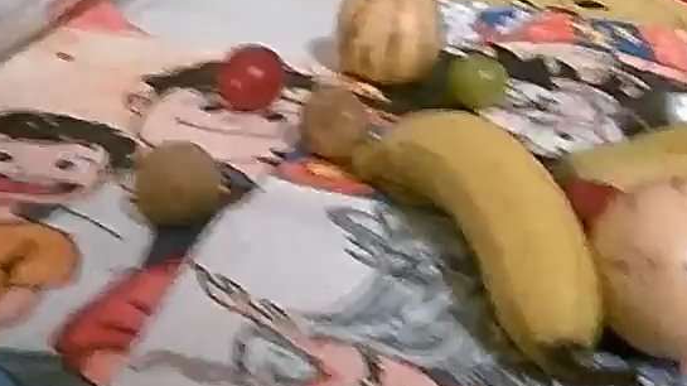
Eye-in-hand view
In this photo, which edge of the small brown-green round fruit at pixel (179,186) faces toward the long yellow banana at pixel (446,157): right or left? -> right
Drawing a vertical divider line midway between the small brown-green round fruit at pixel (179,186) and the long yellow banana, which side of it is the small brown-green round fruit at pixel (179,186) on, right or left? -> left
